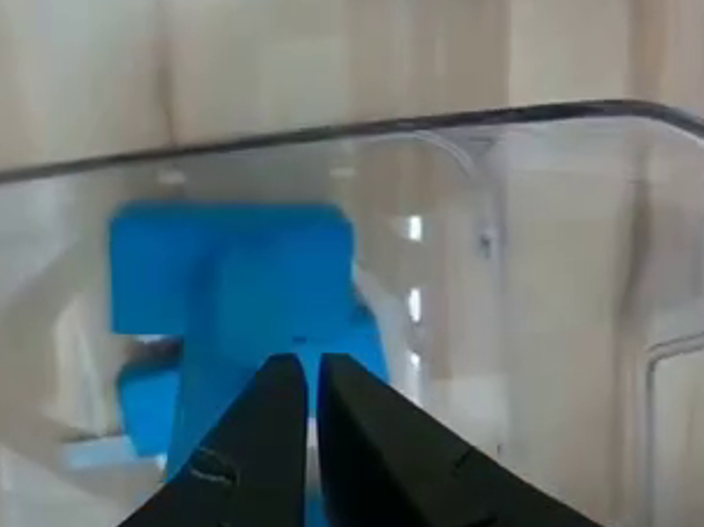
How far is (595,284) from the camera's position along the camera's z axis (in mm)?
234

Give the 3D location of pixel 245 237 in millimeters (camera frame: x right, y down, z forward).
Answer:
(-27, -6, 185)

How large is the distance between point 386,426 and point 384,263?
143 millimetres

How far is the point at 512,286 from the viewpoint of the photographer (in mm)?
231

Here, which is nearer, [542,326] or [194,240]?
[194,240]

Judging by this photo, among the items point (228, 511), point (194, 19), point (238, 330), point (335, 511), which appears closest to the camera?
point (228, 511)

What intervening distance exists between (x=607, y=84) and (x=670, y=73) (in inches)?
0.69

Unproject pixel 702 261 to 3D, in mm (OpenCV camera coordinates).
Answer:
(102, -1, 236)

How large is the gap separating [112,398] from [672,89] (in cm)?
18.4

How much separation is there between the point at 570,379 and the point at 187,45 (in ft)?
0.497

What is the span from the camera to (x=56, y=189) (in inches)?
8.04

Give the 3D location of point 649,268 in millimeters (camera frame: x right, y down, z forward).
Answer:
(86, 1, 235)

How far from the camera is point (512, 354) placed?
23.7 centimetres

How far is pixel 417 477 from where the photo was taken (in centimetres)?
7.1

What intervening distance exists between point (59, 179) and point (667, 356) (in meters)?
0.189

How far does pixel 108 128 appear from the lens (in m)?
0.203

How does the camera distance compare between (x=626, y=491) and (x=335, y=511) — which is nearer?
(x=335, y=511)

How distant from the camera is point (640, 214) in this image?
23.0 centimetres

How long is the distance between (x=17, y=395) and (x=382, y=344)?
112 mm

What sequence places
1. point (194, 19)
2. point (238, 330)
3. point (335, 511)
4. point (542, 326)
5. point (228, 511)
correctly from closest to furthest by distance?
point (228, 511)
point (335, 511)
point (238, 330)
point (194, 19)
point (542, 326)

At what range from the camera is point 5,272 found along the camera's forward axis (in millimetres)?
208

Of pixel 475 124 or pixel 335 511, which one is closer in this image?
pixel 335 511

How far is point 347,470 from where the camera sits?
0.282 ft
